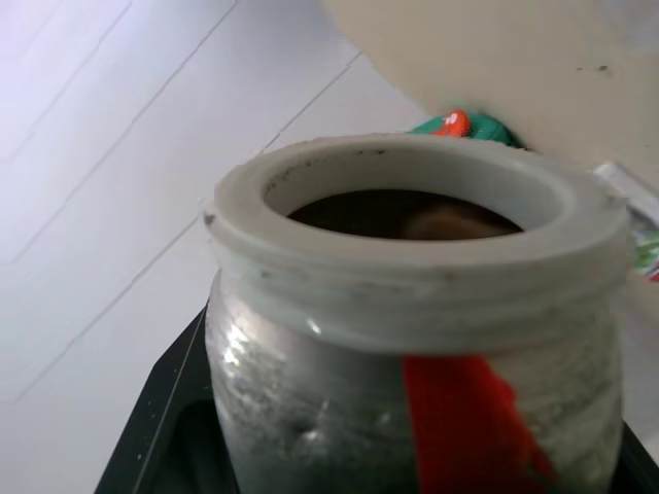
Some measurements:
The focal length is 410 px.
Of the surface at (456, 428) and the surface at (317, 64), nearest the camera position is the surface at (456, 428).
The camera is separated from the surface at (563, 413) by 5 centimetres.
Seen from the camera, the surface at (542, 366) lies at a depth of 5 centimetres.
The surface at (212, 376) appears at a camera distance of 6 centimetres.
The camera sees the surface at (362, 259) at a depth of 5 centimetres.
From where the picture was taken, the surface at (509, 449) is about 5 centimetres away.
